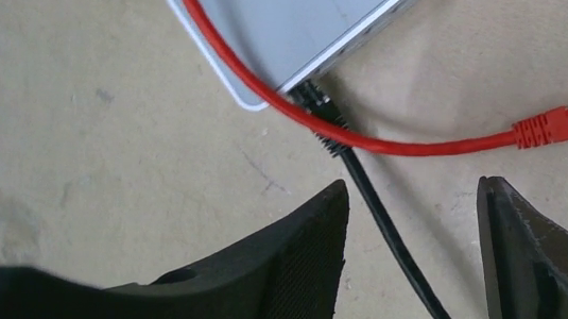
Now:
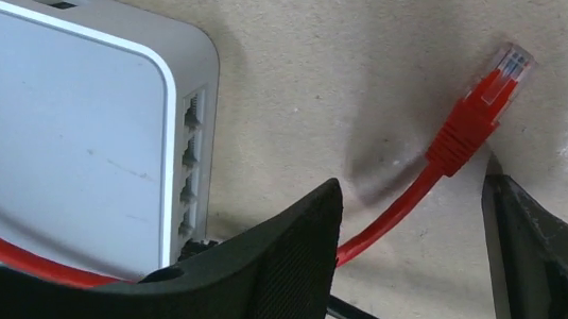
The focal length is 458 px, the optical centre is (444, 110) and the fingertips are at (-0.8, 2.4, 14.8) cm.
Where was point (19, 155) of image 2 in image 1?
out of view
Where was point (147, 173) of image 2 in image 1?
[347, 15]
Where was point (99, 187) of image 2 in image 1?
[304, 1]
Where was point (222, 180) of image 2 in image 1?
[362, 57]
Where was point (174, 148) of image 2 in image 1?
[380, 15]
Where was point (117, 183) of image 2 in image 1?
[320, 7]
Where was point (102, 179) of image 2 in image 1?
out of view
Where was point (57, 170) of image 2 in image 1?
out of view
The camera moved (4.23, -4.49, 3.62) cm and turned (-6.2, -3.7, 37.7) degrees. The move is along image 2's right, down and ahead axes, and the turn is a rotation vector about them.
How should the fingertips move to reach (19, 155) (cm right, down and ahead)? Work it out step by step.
Match in image 1: out of view, so can't triangulate
Depth by eye ≈ 13.5 cm
Right of the camera ≈ -12.7 cm
Down from the camera ≈ 1.4 cm
Offset = (right, down, depth) - fingertips = (-12.7, 1.4, 13.5) - (-0.8, 2.4, 14.8) = (-11.9, -1.0, -1.3) cm
Between the fingers? no
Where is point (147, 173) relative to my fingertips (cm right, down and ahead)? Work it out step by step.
Match in image 1: (347, 15)
Lens distortion: small
Corrected for the turn = (347, 15) rotated by (6.2, 3.7, -37.7) degrees = (320, 39)
Parallax in x = 320 - 147 = 173 px
Pixels from centre = 320 - 444 = -124 px
Depth = (focal length * move right - pixels from centre * move ahead) / parallax = (458 * 4.23 - (-124) * 3.62) / 173 = (1937.34 - (-448.88)) / 173 = 2386.22 / 173 = 13.8 cm
Right of the camera ≈ -9.1 cm
Down from the camera ≈ 1.9 cm
Offset = (right, down, depth) - fingertips = (-9.1, 1.9, 13.8) - (-0.8, 2.4, 14.8) = (-8.3, -0.5, -1.0) cm
Between the fingers? no
